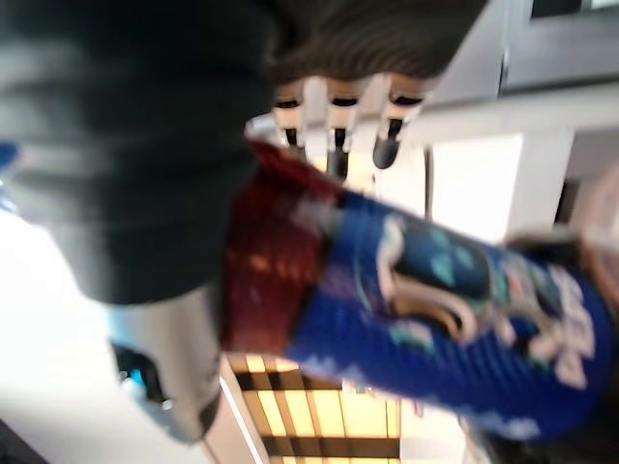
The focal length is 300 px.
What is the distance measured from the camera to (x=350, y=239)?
89 millimetres

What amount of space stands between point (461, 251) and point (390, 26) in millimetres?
65

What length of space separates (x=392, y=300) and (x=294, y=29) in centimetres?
7.0

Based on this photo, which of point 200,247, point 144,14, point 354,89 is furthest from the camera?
point 354,89

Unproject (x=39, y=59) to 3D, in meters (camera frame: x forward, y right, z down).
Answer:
(0.040, -0.034, -0.025)

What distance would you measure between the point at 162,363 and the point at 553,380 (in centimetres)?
11.2

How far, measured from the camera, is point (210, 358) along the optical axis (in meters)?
0.078

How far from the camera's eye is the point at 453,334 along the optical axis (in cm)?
9.0

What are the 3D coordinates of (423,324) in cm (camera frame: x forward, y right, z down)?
(8.9, 3.7, 2.3)

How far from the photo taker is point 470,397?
92 millimetres

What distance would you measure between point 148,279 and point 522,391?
0.108 metres

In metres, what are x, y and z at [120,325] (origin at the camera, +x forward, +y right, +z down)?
(0.066, -0.038, 0.017)

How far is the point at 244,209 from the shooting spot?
0.268ft

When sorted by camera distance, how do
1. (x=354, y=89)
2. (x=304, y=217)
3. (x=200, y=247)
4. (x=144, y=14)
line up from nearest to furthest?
(x=144, y=14)
(x=200, y=247)
(x=304, y=217)
(x=354, y=89)

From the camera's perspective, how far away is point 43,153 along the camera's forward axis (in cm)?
4.7

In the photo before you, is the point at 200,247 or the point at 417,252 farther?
the point at 417,252

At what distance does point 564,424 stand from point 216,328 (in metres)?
0.111

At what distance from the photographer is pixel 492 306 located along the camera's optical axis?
9.2cm

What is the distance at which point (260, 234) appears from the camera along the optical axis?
0.269ft

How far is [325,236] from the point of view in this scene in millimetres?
87

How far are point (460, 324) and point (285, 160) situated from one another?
0.071 metres

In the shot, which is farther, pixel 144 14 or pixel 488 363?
pixel 488 363

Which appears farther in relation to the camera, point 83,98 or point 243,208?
point 243,208
